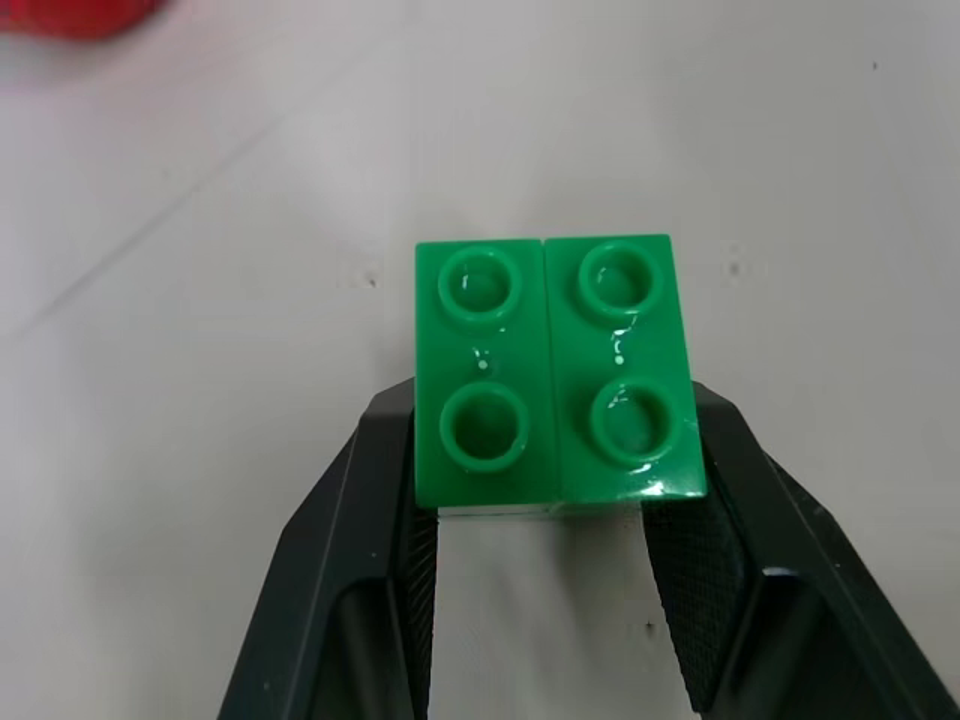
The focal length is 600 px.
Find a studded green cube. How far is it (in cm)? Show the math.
Location: (555, 393)
Edges: (418, 378), (688, 368)
Size in the image = √((688 - 418)² + (378 - 368)²) = 270 px
True size ≈ 3.3 cm
Depth = focal length · true size / size in the image = 600 · 3.3 / 270 = 7.3 cm
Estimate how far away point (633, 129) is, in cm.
12.3
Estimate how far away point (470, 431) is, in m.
0.071
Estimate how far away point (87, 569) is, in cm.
11.2
